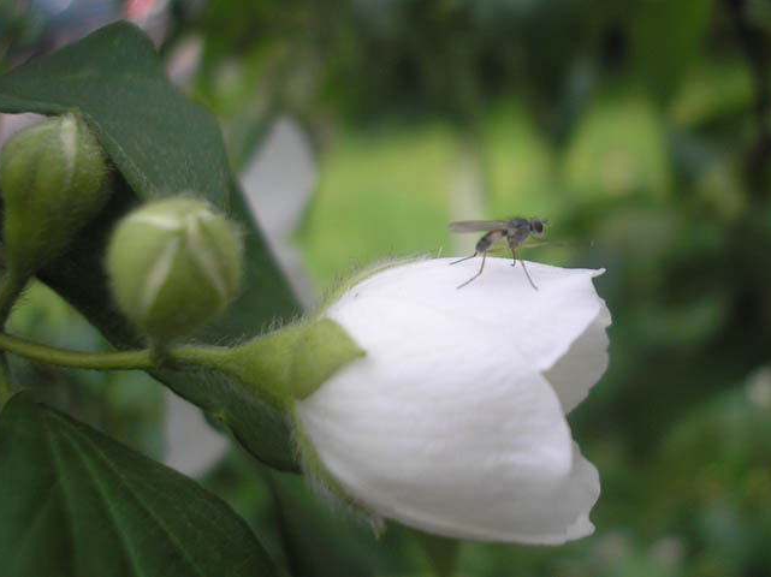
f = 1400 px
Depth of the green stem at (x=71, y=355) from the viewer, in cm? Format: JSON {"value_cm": 7}
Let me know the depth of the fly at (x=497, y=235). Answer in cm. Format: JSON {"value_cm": 8}
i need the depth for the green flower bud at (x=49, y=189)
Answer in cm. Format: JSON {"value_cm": 7}
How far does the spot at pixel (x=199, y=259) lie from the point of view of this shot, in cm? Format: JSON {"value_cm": 6}
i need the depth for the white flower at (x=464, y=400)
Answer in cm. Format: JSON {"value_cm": 6}
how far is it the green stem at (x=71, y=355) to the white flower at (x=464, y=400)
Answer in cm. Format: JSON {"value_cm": 2}
